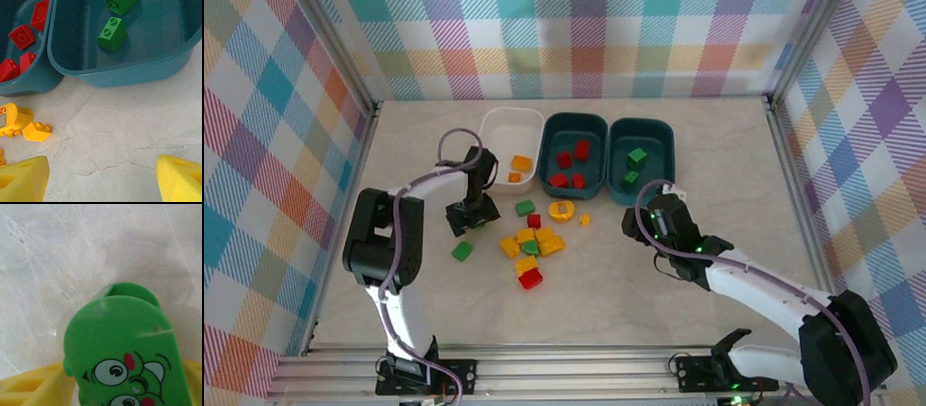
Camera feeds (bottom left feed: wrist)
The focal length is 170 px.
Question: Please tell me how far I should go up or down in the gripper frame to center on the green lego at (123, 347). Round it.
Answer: 3 cm up

